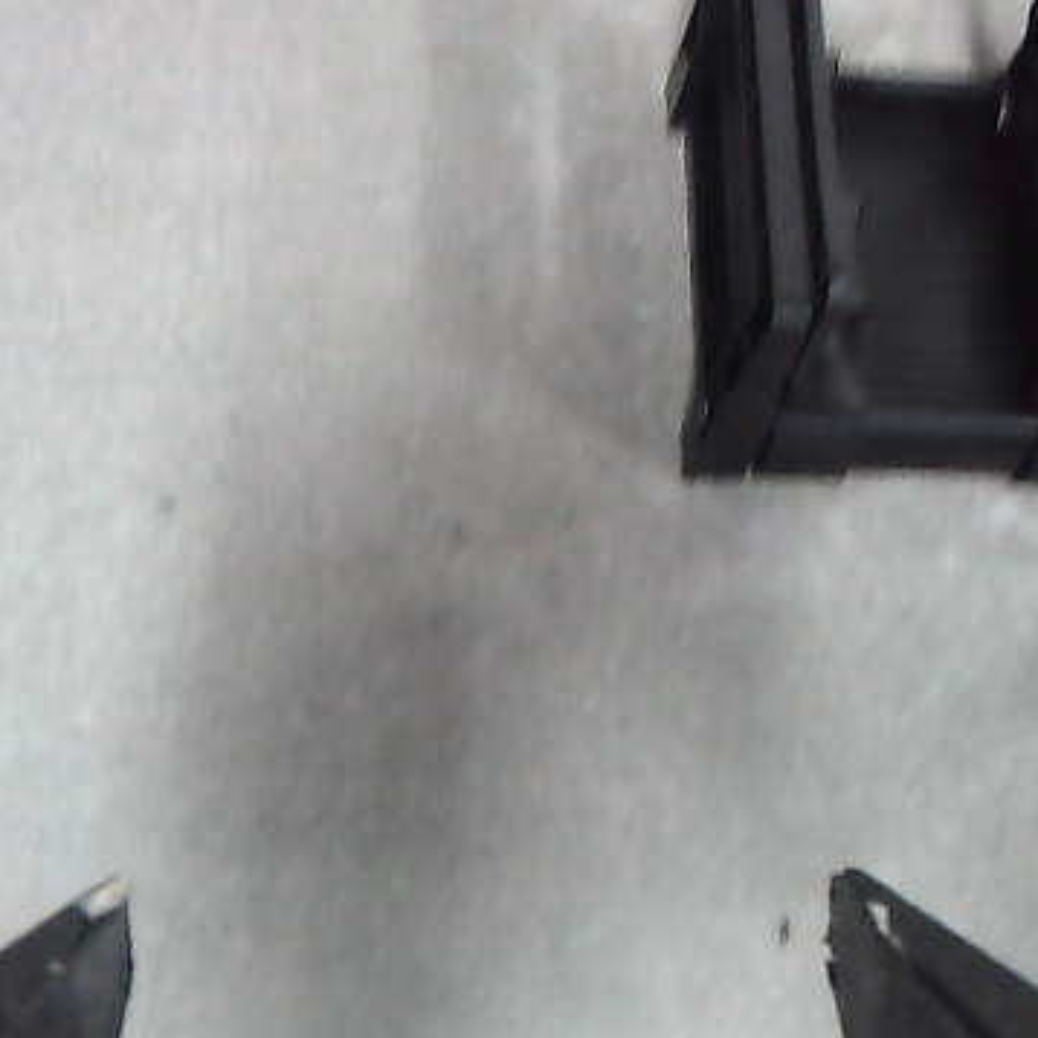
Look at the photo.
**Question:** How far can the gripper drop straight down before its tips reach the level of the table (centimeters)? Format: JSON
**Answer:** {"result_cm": 18.7}

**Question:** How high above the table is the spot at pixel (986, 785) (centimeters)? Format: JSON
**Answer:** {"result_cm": 0.0}

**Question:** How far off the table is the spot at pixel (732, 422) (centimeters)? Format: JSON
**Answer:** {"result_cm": 3.2}

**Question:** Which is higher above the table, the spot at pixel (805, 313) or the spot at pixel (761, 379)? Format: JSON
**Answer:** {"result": "spot at pixel (805, 313)"}

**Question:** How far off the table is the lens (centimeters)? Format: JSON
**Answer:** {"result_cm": 31.2}

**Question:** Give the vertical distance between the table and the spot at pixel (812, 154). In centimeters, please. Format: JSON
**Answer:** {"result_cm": 8.0}

